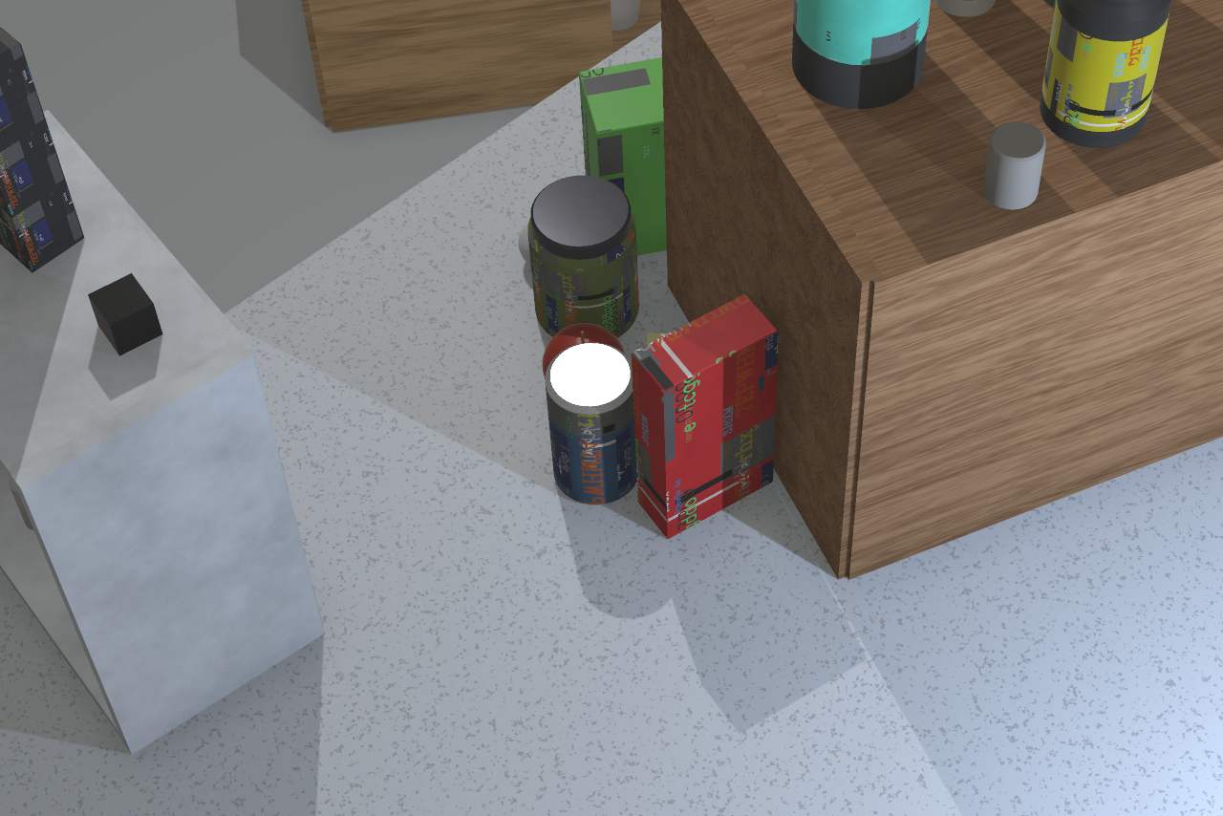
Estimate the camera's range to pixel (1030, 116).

~1.50 m

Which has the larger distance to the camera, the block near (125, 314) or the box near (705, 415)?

the box

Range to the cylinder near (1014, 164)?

~1.42 m

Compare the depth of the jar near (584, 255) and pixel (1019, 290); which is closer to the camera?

pixel (1019, 290)

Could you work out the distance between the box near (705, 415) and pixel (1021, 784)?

~0.34 m

